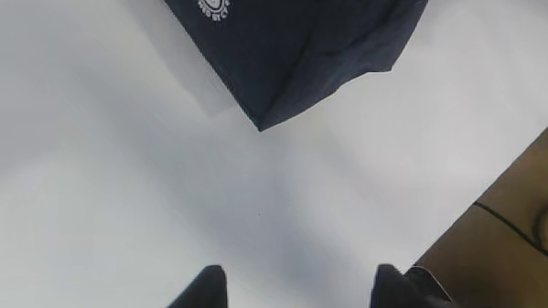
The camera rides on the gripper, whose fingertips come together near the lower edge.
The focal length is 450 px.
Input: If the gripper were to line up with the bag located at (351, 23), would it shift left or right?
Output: right
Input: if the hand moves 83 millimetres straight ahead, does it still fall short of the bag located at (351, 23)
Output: Yes
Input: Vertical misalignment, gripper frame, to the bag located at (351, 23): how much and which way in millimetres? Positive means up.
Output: 64
